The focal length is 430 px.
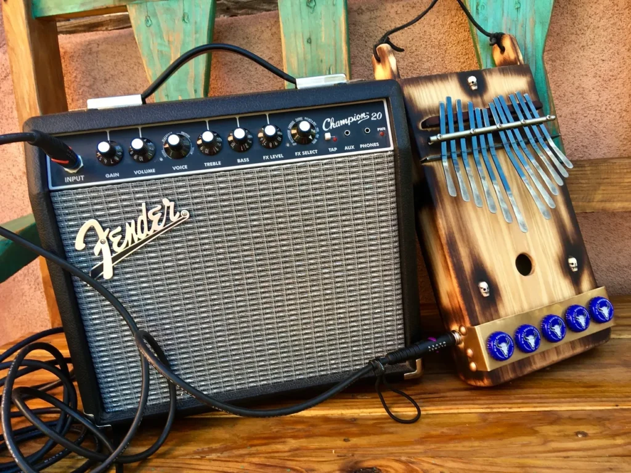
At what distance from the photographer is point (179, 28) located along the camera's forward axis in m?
0.79

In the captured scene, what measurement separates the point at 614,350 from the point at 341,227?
1.55 ft

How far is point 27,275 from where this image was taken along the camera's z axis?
999 millimetres

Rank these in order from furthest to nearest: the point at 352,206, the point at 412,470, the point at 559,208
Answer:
the point at 559,208, the point at 352,206, the point at 412,470

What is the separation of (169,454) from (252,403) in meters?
0.11

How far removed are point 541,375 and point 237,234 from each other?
1.51ft

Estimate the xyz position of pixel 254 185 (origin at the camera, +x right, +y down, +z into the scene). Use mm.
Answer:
(-71, -59, 505)

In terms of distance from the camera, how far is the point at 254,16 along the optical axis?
2.85 feet

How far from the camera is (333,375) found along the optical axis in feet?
1.86

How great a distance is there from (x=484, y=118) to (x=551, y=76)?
0.38m

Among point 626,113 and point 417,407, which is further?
point 626,113

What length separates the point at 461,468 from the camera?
445mm

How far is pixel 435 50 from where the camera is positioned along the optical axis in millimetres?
855

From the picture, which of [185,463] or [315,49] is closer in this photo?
[185,463]

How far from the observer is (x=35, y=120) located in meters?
0.48

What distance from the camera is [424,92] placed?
1.98 ft

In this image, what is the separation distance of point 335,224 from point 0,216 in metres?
0.85

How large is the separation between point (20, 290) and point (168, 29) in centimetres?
69

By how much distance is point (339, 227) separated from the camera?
1.75ft

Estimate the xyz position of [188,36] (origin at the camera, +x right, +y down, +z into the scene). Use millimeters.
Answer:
(-230, -364, 786)

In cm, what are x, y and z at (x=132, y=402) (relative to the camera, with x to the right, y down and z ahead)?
(-22, 20, 53)

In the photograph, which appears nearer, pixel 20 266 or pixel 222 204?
pixel 222 204

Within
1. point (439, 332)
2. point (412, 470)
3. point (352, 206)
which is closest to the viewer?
point (412, 470)
